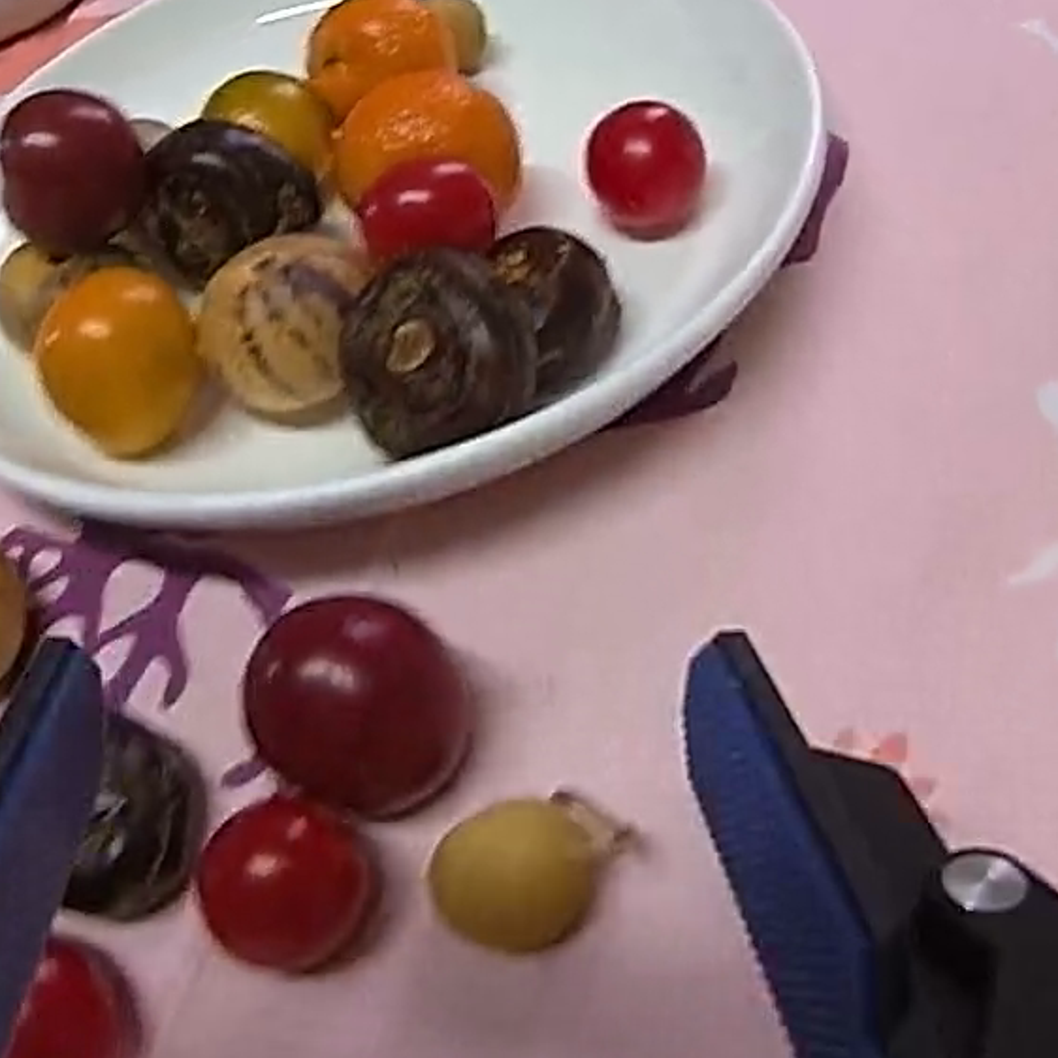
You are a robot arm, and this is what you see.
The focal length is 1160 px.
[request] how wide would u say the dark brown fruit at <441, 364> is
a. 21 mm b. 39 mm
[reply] b.
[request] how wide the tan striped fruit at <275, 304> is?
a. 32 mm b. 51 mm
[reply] a.
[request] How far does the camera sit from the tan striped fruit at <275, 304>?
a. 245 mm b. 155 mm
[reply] a.
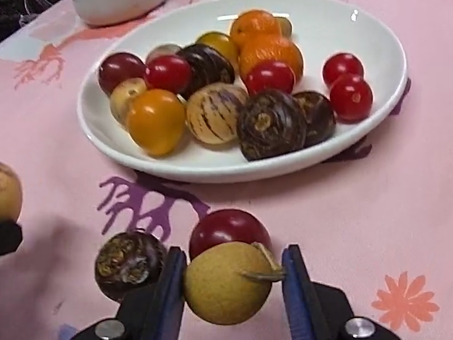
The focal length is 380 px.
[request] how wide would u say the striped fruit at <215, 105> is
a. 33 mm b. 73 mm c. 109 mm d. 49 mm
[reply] a.
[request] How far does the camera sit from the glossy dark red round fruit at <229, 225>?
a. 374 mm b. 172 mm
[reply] b.
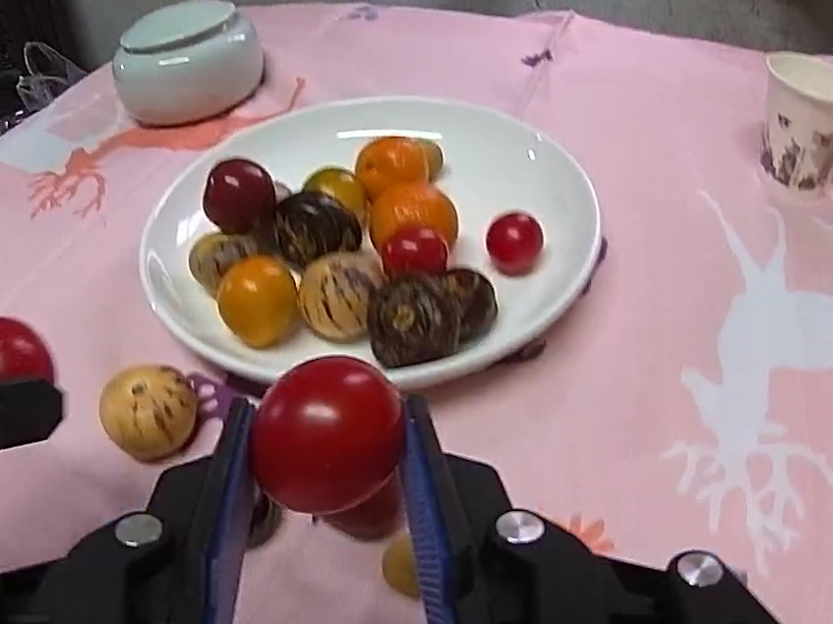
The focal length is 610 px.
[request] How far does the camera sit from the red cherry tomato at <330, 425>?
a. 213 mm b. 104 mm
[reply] b.
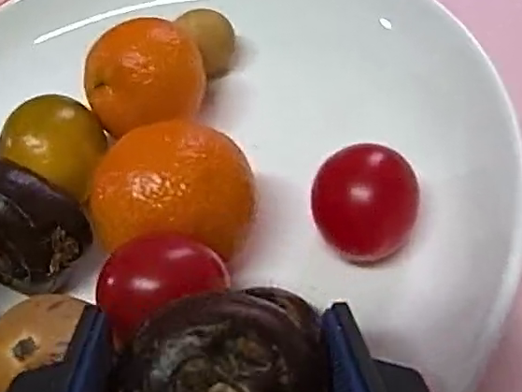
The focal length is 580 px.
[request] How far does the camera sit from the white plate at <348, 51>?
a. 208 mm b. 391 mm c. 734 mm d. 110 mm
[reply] a.
